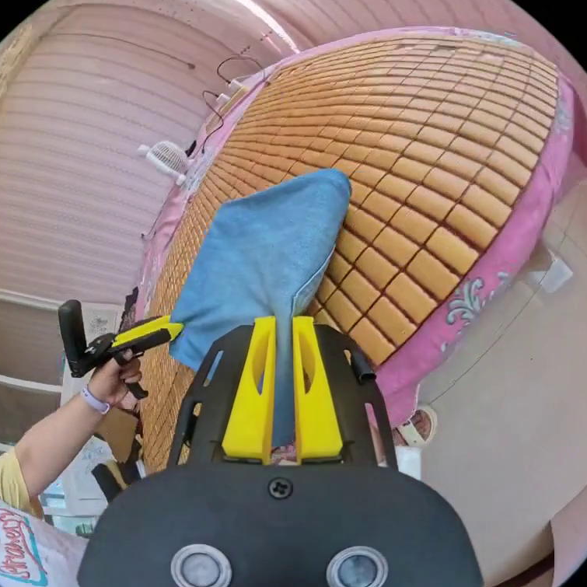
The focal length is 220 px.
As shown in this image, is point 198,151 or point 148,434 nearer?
point 148,434

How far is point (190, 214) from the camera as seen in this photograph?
2.227 ft

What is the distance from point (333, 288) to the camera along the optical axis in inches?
7.99

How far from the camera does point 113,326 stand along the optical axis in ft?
5.172

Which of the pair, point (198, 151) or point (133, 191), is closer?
point (198, 151)

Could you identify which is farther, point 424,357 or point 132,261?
point 132,261

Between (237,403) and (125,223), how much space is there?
6.893ft

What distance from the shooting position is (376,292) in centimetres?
17.1

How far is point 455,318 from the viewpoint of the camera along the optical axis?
0.492ft

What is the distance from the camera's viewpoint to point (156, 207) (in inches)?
61.45

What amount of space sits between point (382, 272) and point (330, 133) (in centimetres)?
22.8

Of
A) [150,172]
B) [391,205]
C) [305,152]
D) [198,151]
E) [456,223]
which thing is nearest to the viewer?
[456,223]

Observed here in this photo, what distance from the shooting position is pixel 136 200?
1435 millimetres

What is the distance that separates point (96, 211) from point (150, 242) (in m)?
0.651

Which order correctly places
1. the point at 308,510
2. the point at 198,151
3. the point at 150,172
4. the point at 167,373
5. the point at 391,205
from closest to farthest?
the point at 308,510 < the point at 391,205 < the point at 167,373 < the point at 198,151 < the point at 150,172

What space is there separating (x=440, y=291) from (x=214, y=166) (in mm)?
730

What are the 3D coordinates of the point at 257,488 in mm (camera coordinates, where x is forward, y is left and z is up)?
(38, 8, -46)

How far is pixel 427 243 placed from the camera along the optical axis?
0.489 ft

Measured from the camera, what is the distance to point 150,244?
1.347 m

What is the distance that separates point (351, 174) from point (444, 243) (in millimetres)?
131

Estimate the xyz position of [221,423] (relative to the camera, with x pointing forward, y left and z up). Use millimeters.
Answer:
(59, 23, -41)

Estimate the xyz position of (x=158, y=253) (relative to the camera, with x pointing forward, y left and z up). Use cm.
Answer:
(96.9, 67.4, 21.8)

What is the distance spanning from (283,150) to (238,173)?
6.42 inches
